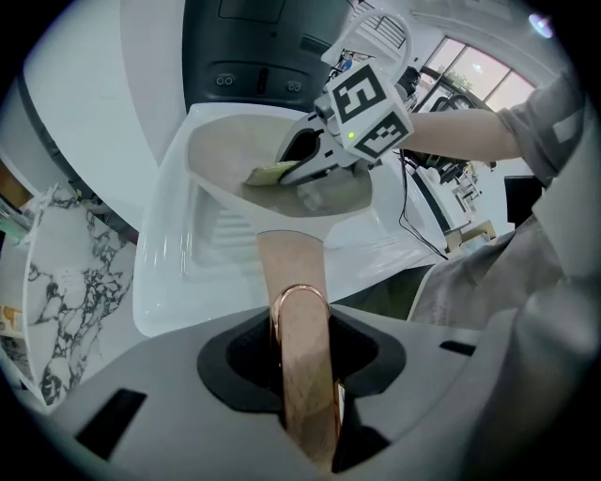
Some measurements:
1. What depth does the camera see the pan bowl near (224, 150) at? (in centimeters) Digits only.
21.8
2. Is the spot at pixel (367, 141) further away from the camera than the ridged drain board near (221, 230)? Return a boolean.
False
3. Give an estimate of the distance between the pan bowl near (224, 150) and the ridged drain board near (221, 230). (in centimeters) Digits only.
15.5
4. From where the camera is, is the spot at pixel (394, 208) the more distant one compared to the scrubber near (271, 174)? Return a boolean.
True
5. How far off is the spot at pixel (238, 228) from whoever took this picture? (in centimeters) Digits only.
19.5
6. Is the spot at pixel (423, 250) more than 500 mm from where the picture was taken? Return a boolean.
False
